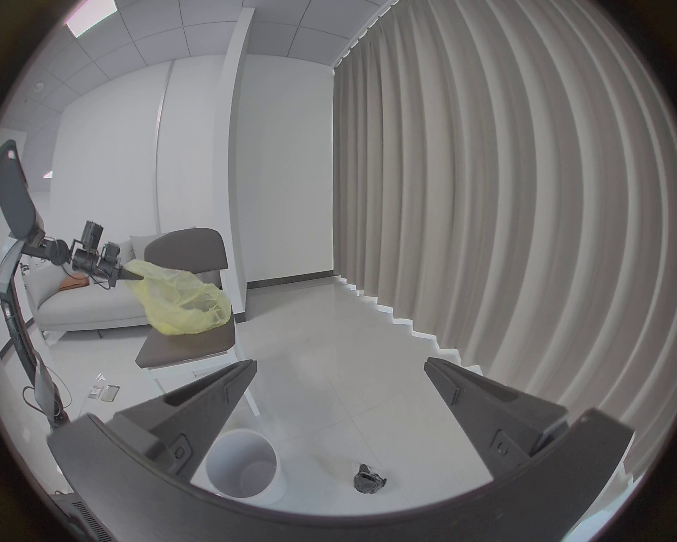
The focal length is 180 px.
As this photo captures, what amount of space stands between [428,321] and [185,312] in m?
1.36

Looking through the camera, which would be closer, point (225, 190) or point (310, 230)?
point (225, 190)

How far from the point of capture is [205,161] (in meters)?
1.49

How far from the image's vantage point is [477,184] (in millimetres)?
744

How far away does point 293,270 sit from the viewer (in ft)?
7.51

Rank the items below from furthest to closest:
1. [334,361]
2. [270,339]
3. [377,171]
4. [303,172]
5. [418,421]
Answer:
[303,172], [377,171], [270,339], [334,361], [418,421]

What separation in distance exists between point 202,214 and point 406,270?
6.804 ft

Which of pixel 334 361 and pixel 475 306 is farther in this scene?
pixel 334 361

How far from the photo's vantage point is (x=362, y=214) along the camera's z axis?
1727 mm

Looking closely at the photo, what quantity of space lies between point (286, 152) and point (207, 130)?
37.32 inches

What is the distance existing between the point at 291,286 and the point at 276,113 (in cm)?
210.9

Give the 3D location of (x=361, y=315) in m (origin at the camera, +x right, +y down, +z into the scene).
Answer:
(0.195, 0.383, 1.578)

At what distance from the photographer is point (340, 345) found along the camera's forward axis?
1190 millimetres

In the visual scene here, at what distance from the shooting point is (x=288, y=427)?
634mm

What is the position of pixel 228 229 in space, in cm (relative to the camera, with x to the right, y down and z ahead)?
(-81.1, -30.8, 120.4)

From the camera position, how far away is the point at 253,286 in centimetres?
211.8

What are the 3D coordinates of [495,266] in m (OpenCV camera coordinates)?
(0.752, -0.024, 0.711)

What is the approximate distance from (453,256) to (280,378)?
1213 mm

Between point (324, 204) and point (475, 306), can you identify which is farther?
point (324, 204)

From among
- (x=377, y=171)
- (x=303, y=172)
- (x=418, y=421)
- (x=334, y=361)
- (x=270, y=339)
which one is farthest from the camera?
(x=303, y=172)

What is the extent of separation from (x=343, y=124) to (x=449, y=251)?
1799 mm

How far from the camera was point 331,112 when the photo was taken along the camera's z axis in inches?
75.42

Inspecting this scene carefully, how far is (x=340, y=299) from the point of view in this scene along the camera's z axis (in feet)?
6.25
